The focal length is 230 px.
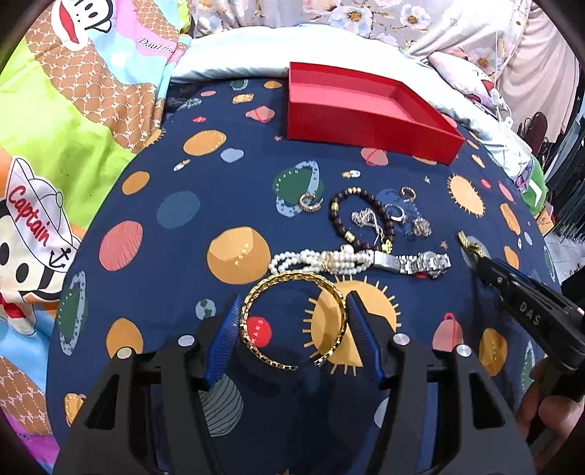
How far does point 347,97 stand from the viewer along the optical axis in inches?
13.62

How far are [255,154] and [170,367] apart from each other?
0.213m

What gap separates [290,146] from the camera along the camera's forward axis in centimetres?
23.7

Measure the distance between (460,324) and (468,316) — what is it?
0.013 m

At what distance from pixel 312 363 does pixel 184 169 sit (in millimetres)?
209

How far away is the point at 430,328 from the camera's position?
0.447ft

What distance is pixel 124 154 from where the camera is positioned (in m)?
0.258

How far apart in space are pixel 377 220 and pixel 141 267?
0.198 meters

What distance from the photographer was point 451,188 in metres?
0.230

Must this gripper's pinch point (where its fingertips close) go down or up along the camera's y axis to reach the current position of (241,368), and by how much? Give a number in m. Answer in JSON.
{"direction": "down", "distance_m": 0.043}

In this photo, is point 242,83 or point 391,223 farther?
point 242,83

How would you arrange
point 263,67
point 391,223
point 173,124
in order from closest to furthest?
1. point 391,223
2. point 173,124
3. point 263,67

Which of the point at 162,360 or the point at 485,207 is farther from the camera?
the point at 485,207

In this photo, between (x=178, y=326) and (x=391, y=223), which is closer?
(x=178, y=326)

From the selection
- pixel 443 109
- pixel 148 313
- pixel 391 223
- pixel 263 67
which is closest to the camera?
pixel 148 313

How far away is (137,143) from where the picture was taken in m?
0.271

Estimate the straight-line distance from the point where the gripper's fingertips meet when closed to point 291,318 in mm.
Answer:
18

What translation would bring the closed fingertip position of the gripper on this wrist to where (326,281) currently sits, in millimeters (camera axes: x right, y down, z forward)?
(21, -8, 3)

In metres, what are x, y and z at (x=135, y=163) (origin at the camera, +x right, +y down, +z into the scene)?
(-0.188, -0.089, 0.210)

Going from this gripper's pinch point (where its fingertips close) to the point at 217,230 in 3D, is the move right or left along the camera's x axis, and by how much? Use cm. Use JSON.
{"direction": "left", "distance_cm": 5.7}

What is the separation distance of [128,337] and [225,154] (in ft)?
0.645

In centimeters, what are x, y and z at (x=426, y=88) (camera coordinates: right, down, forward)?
(37.6, -41.7, 44.2)

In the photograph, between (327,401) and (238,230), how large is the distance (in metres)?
0.136

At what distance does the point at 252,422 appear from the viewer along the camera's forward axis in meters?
0.096

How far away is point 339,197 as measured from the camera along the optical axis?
19.5 cm

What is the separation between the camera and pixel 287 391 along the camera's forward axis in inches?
4.32

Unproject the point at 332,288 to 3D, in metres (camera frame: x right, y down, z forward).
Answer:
(0.024, 0.030, 0.132)
